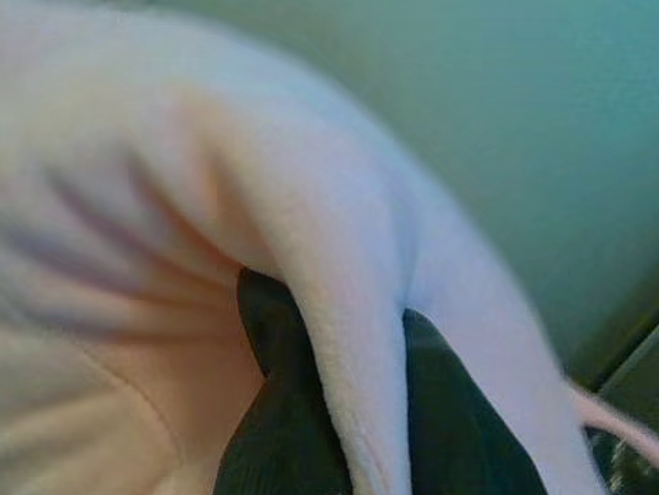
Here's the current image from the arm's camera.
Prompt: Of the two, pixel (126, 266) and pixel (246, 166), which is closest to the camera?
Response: pixel (246, 166)

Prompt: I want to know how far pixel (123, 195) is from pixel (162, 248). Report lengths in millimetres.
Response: 13

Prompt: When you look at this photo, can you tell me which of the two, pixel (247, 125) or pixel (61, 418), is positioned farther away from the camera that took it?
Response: pixel (61, 418)

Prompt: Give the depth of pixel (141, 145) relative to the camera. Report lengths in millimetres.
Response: 104

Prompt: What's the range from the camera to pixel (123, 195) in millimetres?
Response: 107

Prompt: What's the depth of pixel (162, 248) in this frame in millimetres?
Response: 106

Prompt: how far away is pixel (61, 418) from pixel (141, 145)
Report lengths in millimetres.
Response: 61

